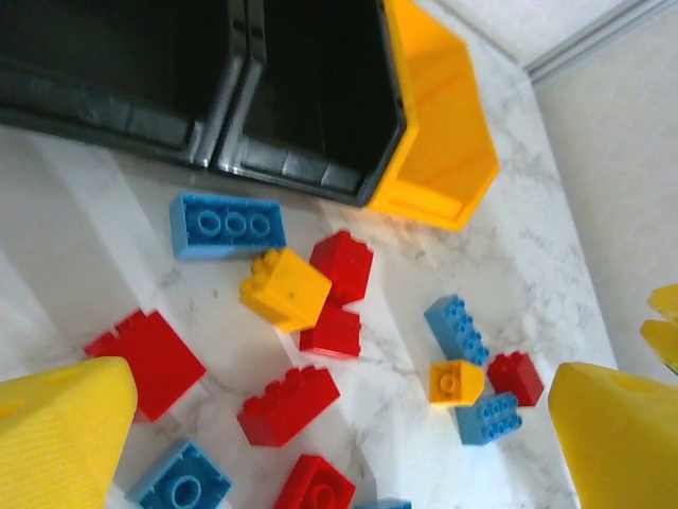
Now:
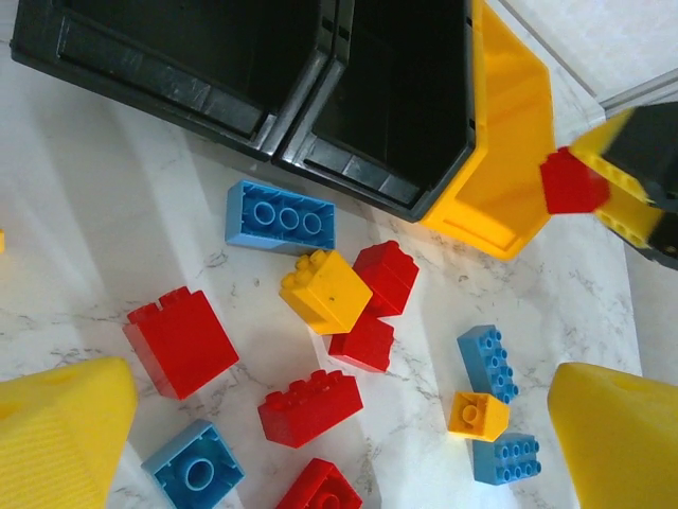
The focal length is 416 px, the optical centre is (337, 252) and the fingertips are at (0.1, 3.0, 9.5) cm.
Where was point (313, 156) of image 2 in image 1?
[248, 158]
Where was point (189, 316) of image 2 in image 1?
[148, 338]
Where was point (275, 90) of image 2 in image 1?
[199, 98]
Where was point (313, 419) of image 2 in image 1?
[292, 416]
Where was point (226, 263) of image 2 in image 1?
[179, 279]
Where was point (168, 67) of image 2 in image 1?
[82, 90]
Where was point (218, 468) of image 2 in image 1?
[205, 483]
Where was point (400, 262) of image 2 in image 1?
[355, 249]
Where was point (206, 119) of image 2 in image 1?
[131, 137]
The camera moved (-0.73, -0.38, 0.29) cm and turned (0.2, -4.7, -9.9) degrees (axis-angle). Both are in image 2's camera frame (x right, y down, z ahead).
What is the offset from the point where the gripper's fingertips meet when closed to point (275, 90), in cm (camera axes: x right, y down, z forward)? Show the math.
Match in image 1: (199, 98)
Lens distortion: small
With the camera's turn undone = (199, 98) rotated by (-0.2, 4.7, 9.9) degrees = (263, 85)
Disparity in x = 263 - 275 = -12 px
Pixels from centre = 263 - 337 = -74 px
Depth = (focal length * move right - pixels from centre * move ahead) / disparity = (416 * (-0.73) - (-74) * 0.29) / (-12) = (-303.68 - (-21.46)) / (-12) = -282.22 / (-12) = 23.5 cm
Right of the camera = (x - centre x) * depth / focal length = (275 - 337) * 23.5 / 416 = -3.5 cm
Down from the camera = (y - centre y) * depth / focal length = (90 - 252) * 23.5 / 416 = -9.2 cm
Offset = (right, down, depth) - fingertips = (-3.5, -9.2, 23.5) - (0.1, 3.0, 9.5) = (-3.6, -12.2, 14.0) cm
Would closing now pinch that exact spot? no
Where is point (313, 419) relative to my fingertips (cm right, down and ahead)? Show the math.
Match in image 1: (292, 416)
Lens distortion: small
With the camera's turn undone = (292, 416) rotated by (-0.2, 4.7, 9.9) degrees = (299, 409)
Disparity in x = 299 - 313 = -14 px
Pixels from centre = 299 - 337 = -38 px
Depth = (focal length * move right - pixels from centre * move ahead) / disparity = (416 * (-0.73) - (-38) * 0.29) / (-14) = (-303.68 - (-11.02)) / (-14) = -292.66 / (-14) = 20.9 cm
Right of the camera = (x - centre x) * depth / focal length = (313 - 337) * 20.9 / 416 = -1.2 cm
Down from the camera = (y - centre y) * depth / focal length = (419 - 252) * 20.9 / 416 = 8.4 cm
Offset = (right, down, depth) - fingertips = (-1.2, 8.4, 20.9) - (0.1, 3.0, 9.5) = (-1.3, 5.4, 11.4) cm
Would closing now pinch that exact spot? no
